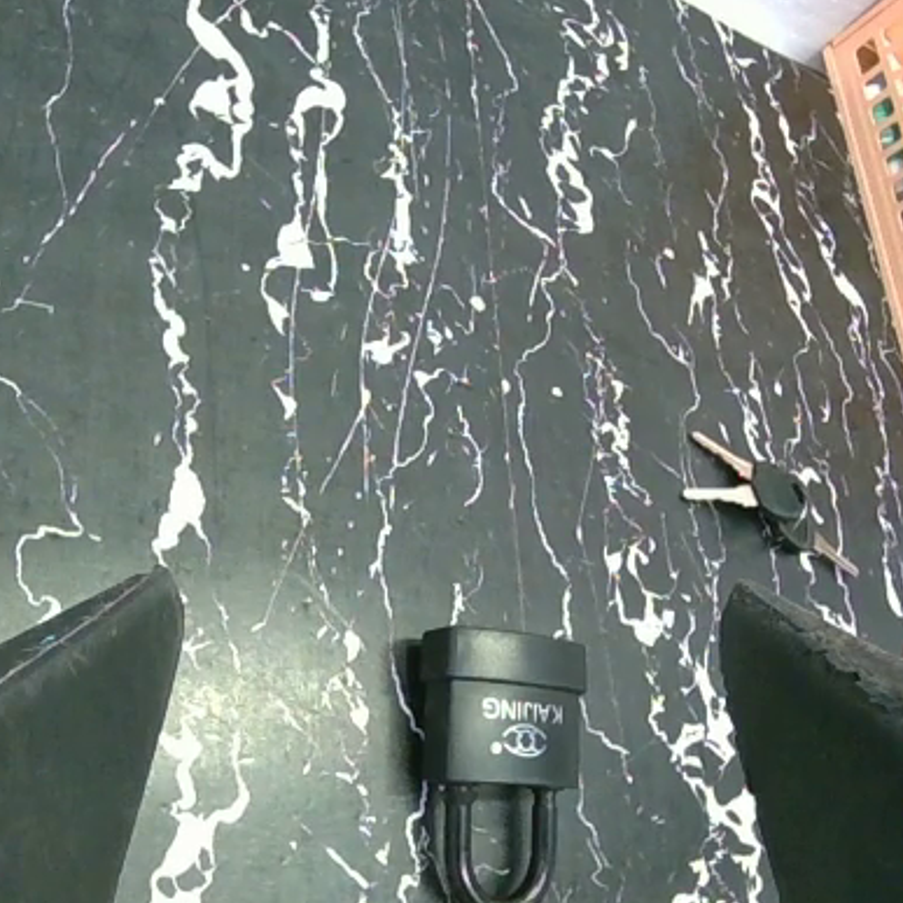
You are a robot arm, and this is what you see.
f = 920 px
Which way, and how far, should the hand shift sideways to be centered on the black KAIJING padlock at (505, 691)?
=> 17mm to the right
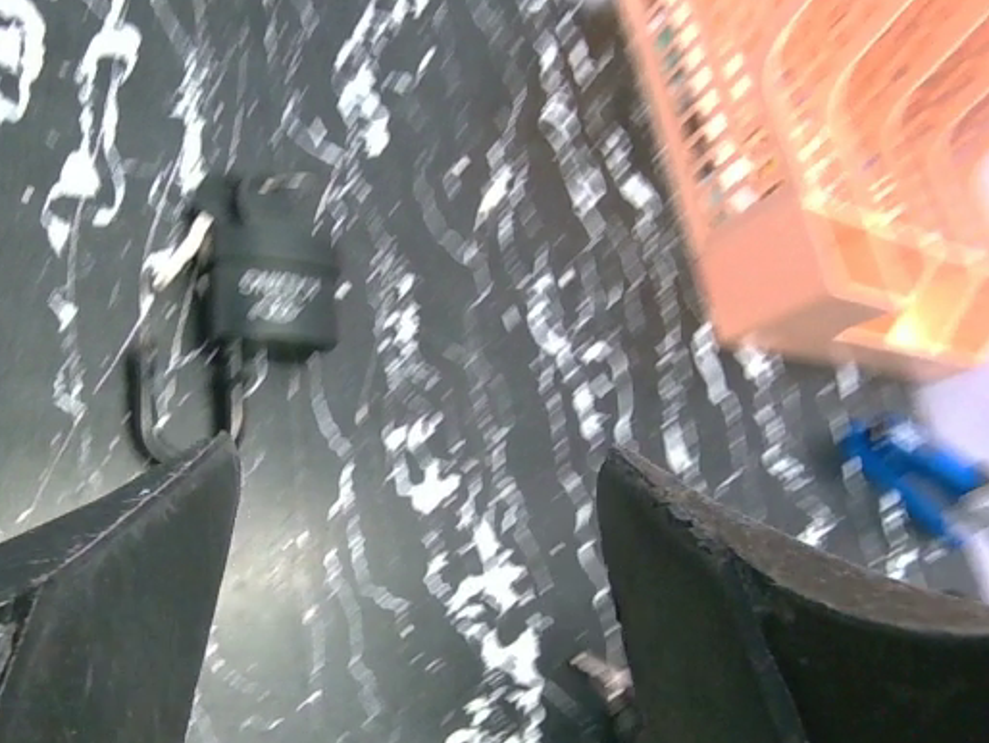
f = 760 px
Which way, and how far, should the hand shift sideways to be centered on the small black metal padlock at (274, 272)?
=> 58mm to the left
